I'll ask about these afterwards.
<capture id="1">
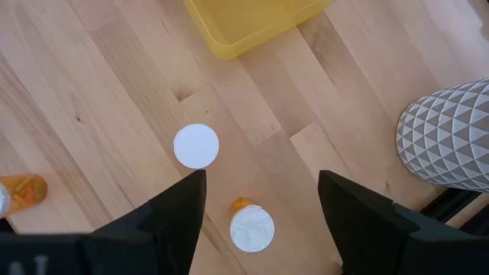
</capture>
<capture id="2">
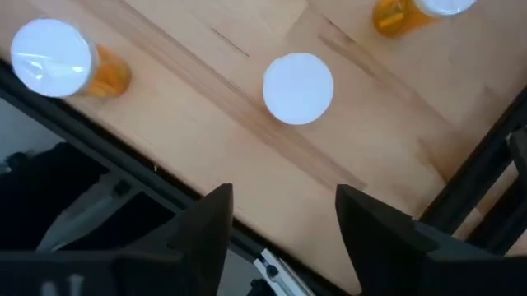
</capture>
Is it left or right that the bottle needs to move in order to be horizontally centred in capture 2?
Left.
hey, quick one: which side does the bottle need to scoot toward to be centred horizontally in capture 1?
Right.
